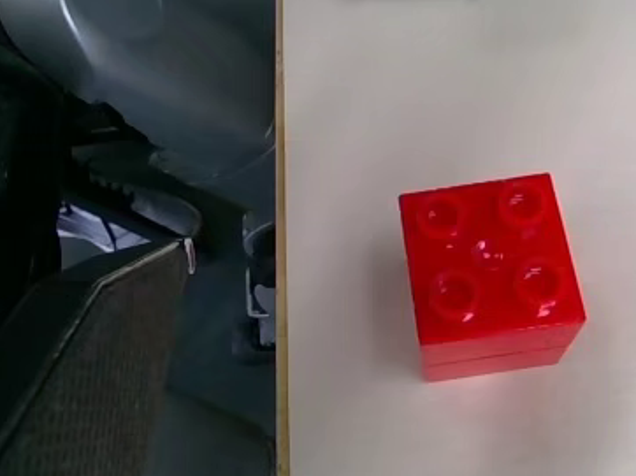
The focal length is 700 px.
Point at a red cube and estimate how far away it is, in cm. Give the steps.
Pixel: (492, 274)
Opposite edges: (411, 288), (573, 265)
Apparent span = √((573 - 411)² + (288 - 265)²) = 164 px
Real span ≈ 3.0 cm
Depth = focal length · real span / apparent span = 700 · 3.0 / 164 = 12.8 cm
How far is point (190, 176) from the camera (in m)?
0.457
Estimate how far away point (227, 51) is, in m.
0.409
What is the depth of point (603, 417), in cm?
15.2
